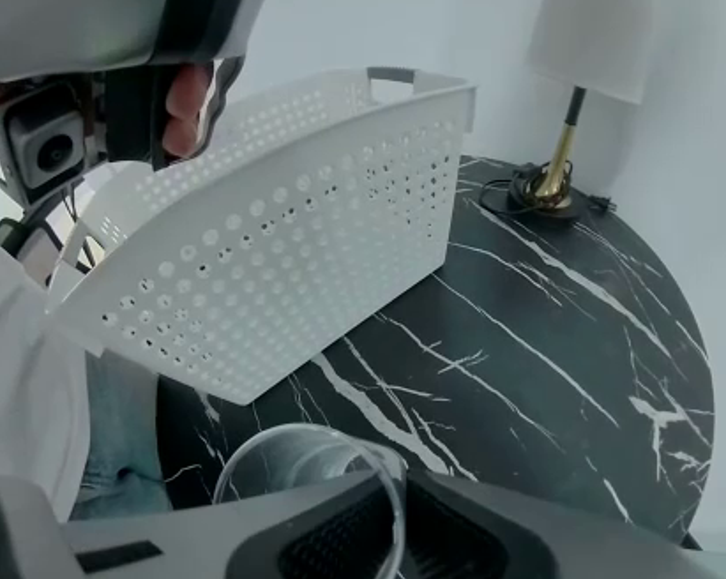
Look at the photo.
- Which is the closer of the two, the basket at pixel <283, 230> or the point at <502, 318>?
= basket at pixel <283, 230>
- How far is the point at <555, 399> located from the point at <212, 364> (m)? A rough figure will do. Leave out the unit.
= 0.32
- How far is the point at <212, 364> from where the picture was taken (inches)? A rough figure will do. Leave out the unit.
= 8
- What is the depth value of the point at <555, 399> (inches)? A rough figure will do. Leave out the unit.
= 8
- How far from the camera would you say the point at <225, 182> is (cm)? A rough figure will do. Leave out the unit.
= 14
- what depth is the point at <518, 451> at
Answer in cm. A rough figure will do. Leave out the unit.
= 19
